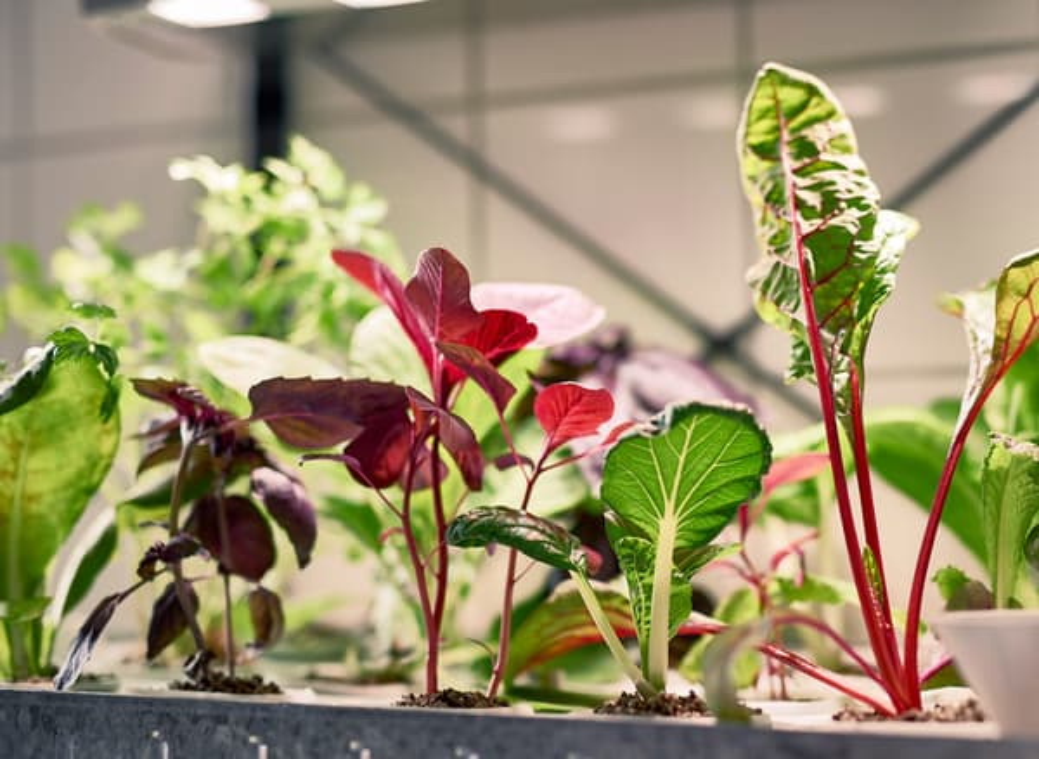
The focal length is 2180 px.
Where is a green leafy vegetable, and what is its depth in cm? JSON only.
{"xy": [676, 505], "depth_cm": 66.4}
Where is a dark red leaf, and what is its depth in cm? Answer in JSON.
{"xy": [322, 408], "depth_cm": 71.5}
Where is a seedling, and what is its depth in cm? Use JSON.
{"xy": [206, 529], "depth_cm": 76.5}
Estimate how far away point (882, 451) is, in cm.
91.0
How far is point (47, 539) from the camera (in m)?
0.797
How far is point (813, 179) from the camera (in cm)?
69.1
